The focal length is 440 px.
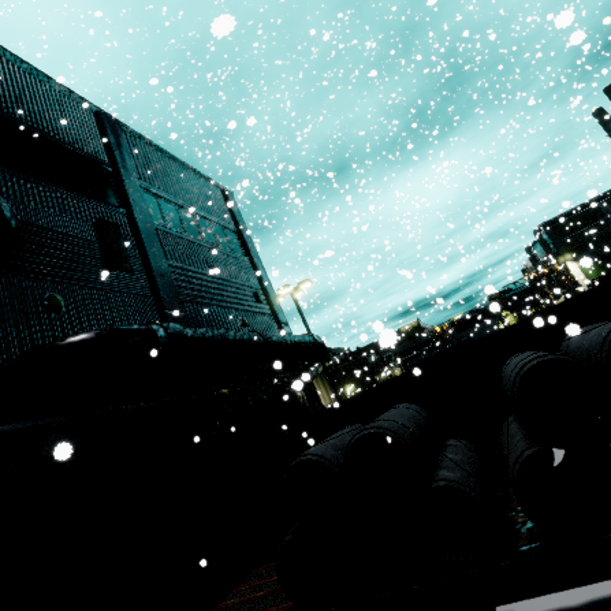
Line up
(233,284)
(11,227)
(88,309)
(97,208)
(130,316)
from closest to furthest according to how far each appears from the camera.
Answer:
(11,227)
(88,309)
(130,316)
(97,208)
(233,284)

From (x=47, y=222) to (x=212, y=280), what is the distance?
22.3 feet

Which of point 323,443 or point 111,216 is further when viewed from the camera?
point 111,216

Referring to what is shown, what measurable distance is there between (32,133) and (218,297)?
7.67 meters

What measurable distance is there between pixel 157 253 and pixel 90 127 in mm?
4745

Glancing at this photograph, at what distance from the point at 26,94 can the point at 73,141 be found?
1595mm

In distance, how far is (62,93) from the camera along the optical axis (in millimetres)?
12523

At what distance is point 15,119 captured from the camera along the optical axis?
10192 mm

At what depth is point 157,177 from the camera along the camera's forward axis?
15768 mm

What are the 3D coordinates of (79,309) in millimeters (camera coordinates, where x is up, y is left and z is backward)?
(-75, 5041, -9458)

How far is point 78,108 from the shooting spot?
42.6 ft

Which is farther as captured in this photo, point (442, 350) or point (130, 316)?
point (442, 350)

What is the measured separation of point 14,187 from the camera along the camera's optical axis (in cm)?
921

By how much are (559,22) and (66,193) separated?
10928 millimetres

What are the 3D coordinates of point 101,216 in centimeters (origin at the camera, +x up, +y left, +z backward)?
(248, 569, -1162)

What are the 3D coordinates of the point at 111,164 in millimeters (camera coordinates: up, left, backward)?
(4495, 6213, -13190)

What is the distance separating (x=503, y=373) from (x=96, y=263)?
9251 millimetres

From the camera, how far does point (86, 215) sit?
1107 cm

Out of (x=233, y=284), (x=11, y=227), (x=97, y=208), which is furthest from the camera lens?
(x=233, y=284)

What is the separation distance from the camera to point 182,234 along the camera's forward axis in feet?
50.6

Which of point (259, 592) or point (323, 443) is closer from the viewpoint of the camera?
point (323, 443)

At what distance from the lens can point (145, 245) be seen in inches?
495

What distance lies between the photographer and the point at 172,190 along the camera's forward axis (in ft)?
53.7
